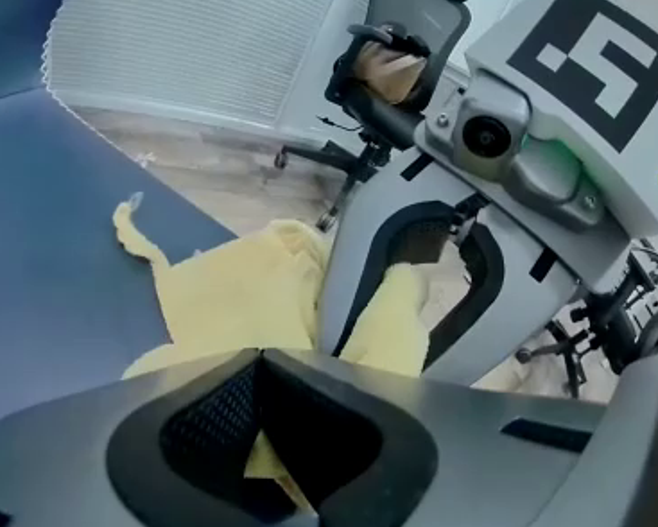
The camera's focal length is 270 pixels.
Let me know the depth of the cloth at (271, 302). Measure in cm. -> I'd say 11.3 centimeters.
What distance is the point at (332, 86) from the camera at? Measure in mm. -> Estimated at 816 millimeters.
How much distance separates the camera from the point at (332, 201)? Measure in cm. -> It's 110.2 centimeters away.
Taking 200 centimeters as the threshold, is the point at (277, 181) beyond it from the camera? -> No
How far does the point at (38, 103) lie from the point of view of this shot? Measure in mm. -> It's 109 millimeters away.
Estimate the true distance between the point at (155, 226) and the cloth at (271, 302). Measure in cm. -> It's about 8.5 centimeters.
